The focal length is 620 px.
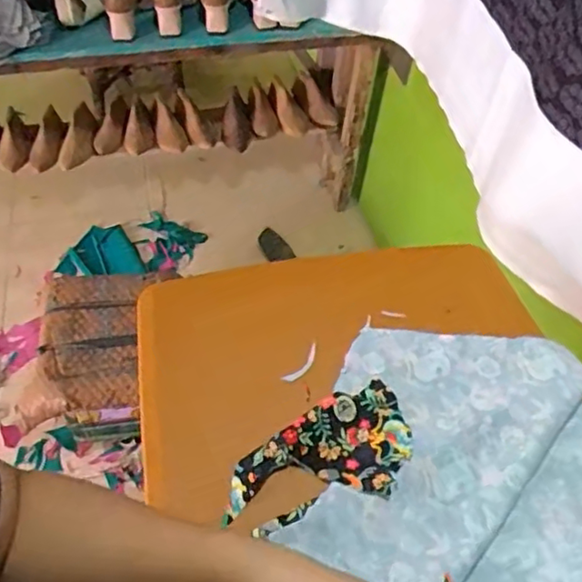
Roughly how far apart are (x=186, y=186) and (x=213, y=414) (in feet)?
3.968

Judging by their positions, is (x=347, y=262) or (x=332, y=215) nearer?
(x=347, y=262)

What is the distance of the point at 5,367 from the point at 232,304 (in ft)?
2.948

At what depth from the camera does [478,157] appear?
1.063 m

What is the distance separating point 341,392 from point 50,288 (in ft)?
2.796

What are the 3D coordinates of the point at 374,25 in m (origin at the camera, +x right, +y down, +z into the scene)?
(0.177, -0.567, 1.295)

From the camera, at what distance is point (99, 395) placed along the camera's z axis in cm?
112.8

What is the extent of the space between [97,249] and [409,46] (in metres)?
0.960

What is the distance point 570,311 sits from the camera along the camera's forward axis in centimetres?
87.1

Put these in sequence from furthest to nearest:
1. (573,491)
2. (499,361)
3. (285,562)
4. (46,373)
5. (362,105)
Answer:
(362,105), (46,373), (499,361), (573,491), (285,562)

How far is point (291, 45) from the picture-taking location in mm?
1318

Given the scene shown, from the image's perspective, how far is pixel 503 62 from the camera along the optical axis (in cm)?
99.0

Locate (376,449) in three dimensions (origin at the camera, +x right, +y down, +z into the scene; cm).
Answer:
(8.7, 16.3, 64.8)

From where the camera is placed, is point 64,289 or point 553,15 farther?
point 64,289

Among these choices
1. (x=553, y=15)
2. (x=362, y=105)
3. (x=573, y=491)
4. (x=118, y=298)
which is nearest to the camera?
(x=573, y=491)

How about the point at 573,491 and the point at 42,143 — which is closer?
the point at 573,491

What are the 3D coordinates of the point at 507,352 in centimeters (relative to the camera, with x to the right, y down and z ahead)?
(25.3, 7.1, 73.5)

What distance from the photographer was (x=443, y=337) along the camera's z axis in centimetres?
74.5

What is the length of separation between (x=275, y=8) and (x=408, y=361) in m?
0.888

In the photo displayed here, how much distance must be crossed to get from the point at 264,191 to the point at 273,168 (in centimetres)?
7.5

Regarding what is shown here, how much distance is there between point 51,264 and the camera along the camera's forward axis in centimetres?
162.5

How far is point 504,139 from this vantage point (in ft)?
3.262

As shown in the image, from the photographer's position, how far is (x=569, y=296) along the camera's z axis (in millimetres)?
877
